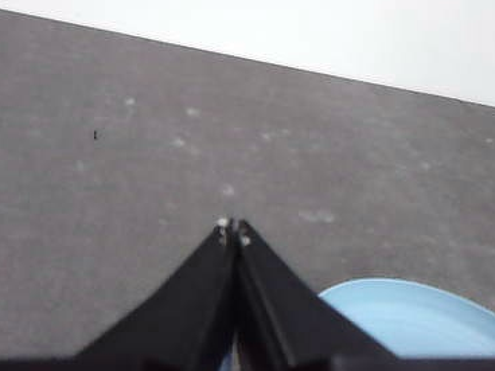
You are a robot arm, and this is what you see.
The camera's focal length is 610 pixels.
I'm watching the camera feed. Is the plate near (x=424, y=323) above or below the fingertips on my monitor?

Below.

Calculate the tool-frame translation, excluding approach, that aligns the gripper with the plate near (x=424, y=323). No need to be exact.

Right: 130 millimeters; down: 206 millimeters.

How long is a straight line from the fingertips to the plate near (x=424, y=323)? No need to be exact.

333 millimeters.

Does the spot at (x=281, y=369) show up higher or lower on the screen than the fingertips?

Lower.

